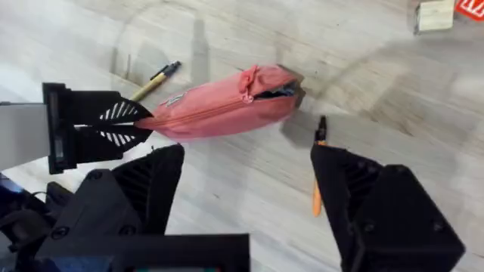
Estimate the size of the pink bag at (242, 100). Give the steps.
Physical size: about 19.8 cm
Opposite edges: (157, 131), (296, 82)
Size in pixels = sqrt((296 - 157)^2 + (131 - 82)^2) = 147 px
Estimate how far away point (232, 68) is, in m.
0.415
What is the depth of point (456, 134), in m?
0.326
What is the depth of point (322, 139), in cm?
37.6
